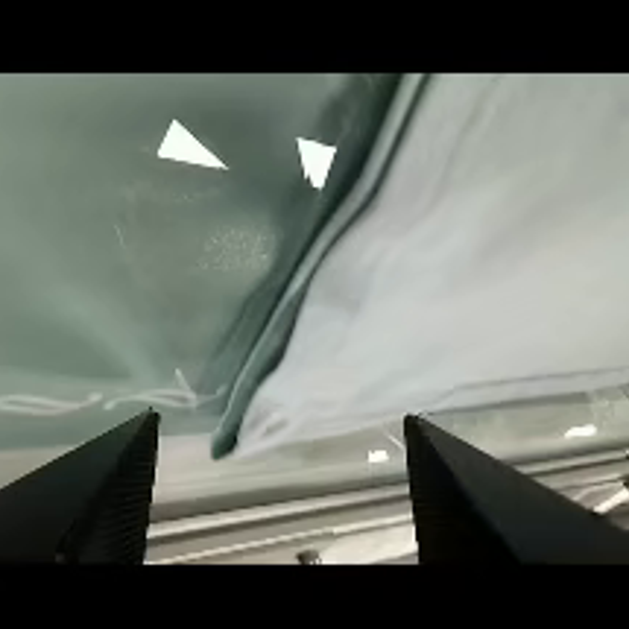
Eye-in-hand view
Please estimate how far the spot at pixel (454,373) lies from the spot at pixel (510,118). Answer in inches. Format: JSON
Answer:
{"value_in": 4.8}
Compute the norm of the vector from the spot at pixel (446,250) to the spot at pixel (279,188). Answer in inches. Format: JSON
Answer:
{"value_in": 2.5}
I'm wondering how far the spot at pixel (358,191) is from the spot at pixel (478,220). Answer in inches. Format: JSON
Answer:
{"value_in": 1.7}
